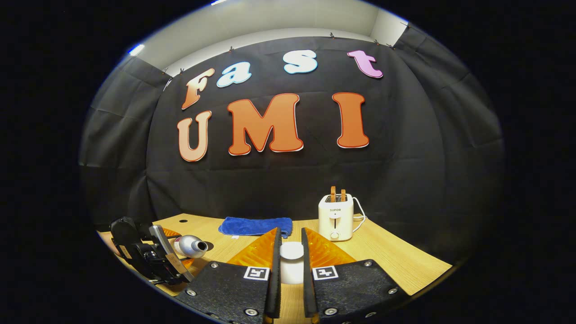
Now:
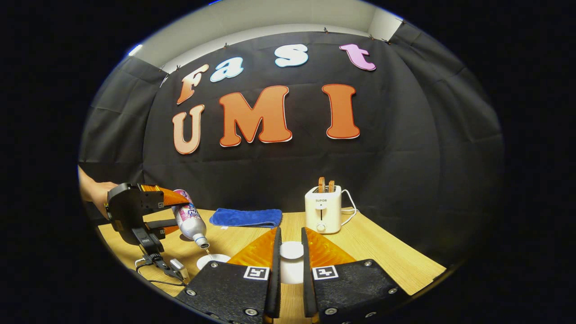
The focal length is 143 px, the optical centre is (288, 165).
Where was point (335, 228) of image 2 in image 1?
[347, 236]
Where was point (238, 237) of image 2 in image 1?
hidden
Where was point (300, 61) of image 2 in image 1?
[309, 68]
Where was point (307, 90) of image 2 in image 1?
[317, 98]
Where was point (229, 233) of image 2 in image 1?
[240, 242]
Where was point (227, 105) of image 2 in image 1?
[236, 112]
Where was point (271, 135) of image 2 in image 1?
[282, 144]
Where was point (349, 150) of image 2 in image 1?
[359, 158]
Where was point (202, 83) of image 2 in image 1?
[208, 87]
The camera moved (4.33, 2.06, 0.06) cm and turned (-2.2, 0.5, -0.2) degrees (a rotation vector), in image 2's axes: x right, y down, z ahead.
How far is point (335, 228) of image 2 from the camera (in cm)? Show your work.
In image 1: (347, 236)
Lens distortion: too large to triangulate
Estimated depth ≈ 41.9 cm
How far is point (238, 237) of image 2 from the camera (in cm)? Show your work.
In image 1: hidden, so can't triangulate
Estimated depth ≈ 44.6 cm
